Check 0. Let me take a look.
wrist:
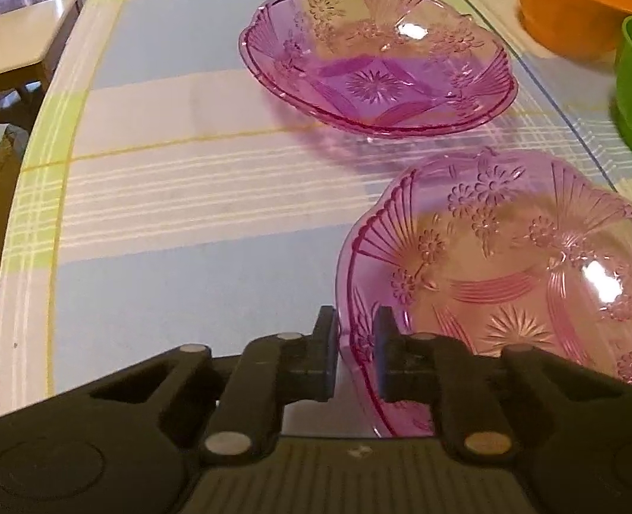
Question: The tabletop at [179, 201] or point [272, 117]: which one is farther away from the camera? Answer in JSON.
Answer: {"result": "point [272, 117]"}

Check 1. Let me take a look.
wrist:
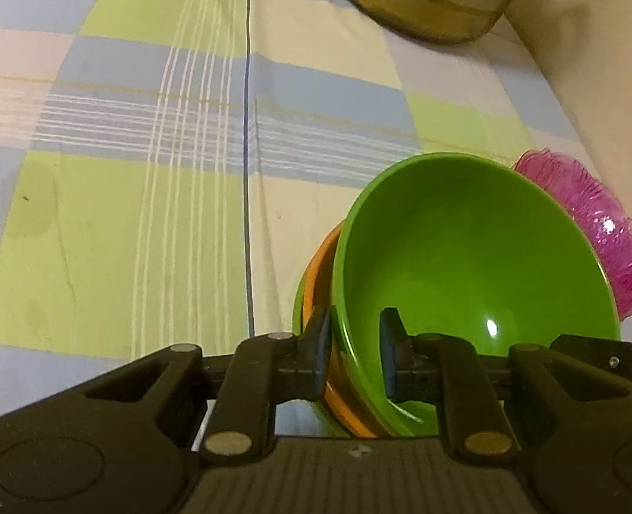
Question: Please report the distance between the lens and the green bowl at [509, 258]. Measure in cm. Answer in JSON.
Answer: {"result_cm": 22.2}

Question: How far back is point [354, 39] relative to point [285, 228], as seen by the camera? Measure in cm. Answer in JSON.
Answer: {"result_cm": 14.6}

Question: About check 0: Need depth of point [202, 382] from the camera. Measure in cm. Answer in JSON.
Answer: {"result_cm": 8.9}

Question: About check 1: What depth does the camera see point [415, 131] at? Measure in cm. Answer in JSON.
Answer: {"result_cm": 42.5}

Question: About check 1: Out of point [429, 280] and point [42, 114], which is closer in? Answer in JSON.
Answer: {"result": "point [429, 280]"}

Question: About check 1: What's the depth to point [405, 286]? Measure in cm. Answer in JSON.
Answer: {"result_cm": 23.0}

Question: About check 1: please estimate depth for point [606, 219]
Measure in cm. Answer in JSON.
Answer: {"result_cm": 39.3}

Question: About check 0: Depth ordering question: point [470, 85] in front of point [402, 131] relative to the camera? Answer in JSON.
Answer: {"result": false}

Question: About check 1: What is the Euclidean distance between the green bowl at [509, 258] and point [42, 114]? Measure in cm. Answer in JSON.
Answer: {"result_cm": 35.8}

